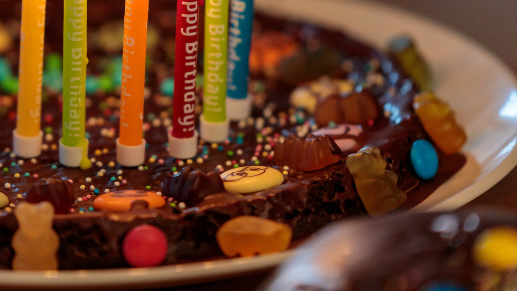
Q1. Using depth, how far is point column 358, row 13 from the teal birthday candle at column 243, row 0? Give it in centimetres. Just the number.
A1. 10.7

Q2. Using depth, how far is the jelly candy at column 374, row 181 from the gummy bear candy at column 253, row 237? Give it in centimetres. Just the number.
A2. 4.1

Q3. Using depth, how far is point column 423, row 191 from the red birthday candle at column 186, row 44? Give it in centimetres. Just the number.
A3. 7.8

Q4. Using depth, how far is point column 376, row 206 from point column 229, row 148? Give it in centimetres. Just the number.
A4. 5.1

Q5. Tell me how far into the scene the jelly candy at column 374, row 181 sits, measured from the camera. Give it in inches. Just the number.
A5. 14.4

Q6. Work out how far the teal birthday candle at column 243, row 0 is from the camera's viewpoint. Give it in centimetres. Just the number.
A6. 40.9

